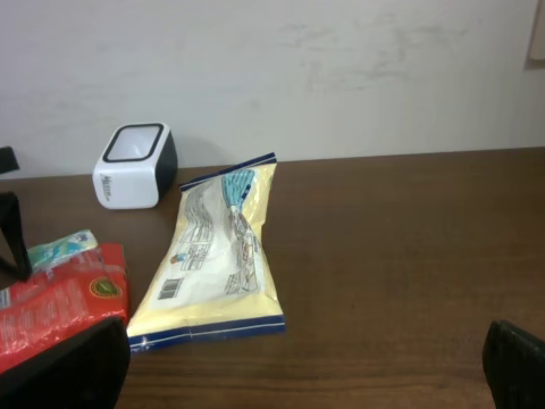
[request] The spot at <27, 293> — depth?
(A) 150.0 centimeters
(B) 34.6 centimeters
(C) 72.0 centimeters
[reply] B
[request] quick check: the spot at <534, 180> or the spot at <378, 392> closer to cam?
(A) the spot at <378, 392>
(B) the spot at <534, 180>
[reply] A
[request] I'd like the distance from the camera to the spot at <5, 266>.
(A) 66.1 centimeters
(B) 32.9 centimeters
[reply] B
